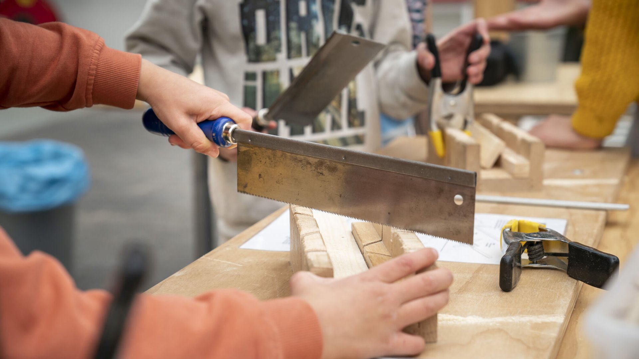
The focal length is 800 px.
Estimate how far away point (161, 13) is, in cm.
125.5
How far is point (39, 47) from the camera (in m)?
0.872
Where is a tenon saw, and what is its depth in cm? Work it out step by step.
Pixel: (342, 166)
Edges: (147, 110), (472, 217)
Size in pixels = √((472 − 147)² + (217 − 110)²) = 342 px
Real size ≈ 36.7 cm
Depth = focal length × real size ÷ size in pixels = 800 × 36.7 ÷ 342 = 85.8 cm
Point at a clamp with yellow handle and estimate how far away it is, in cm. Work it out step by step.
Pixel: (448, 100)
Edges: (442, 158), (475, 34)
Size in pixels = √((475 − 442)² + (158 − 34)²) = 128 px
Real size ≈ 20.1 cm
Depth = focal length × real size ÷ size in pixels = 800 × 20.1 ÷ 128 = 125.6 cm
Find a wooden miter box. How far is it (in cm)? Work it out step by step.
Pixel: (349, 250)
Edges: (291, 220), (436, 315)
Size in pixels = √((436 − 291)² + (315 − 220)²) = 173 px
Real size ≈ 18.2 cm
Depth = focal length × real size ÷ size in pixels = 800 × 18.2 ÷ 173 = 84.2 cm
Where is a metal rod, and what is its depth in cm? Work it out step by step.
Pixel: (552, 203)
Edges: (475, 198), (629, 207)
Size in pixels = √((629 − 475)² + (207 − 198)²) = 154 px
Real size ≈ 20.6 cm
Depth = focal length × real size ÷ size in pixels = 800 × 20.6 ÷ 154 = 107.0 cm
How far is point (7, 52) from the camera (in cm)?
85.1
